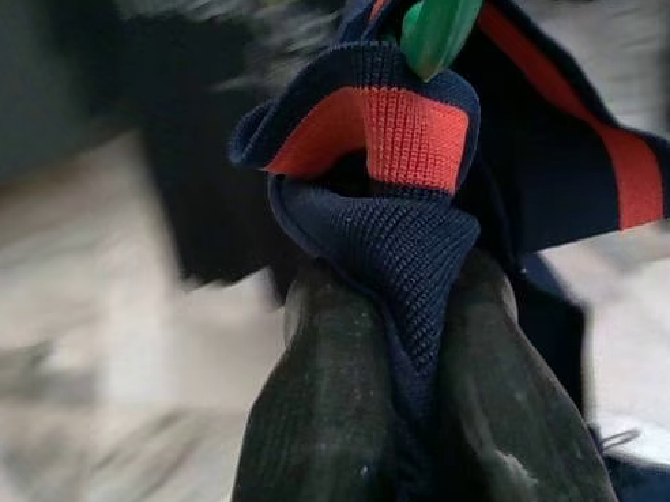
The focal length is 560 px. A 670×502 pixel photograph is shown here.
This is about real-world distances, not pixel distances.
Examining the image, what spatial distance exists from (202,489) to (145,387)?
18.2cm

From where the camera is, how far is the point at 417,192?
2.84 inches

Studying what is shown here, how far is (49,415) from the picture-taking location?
2.718 ft

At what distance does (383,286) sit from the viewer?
0.218ft

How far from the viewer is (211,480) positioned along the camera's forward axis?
0.764m

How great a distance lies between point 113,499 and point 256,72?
23.85 inches

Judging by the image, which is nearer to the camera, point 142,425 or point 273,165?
point 273,165

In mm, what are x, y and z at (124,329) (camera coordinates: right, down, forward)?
(-339, 128, 903)

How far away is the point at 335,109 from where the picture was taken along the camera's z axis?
0.247 ft

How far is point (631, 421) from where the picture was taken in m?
0.768

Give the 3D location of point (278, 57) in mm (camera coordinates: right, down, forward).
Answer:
(-50, -174, 495)

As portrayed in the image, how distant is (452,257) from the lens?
68 millimetres

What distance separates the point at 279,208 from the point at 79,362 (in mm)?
894

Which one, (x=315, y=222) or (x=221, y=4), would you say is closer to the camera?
(x=315, y=222)

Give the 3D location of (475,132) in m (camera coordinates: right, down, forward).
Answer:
(0.020, -0.017, 0.077)

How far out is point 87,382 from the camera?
854 millimetres

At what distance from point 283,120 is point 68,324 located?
94.8 cm

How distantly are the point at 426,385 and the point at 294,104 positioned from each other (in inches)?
1.68

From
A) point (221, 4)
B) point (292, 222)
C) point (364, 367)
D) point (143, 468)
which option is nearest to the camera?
point (364, 367)

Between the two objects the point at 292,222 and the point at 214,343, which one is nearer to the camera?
the point at 292,222

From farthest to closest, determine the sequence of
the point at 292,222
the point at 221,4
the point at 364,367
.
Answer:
the point at 221,4
the point at 292,222
the point at 364,367

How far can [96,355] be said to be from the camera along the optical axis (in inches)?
34.63
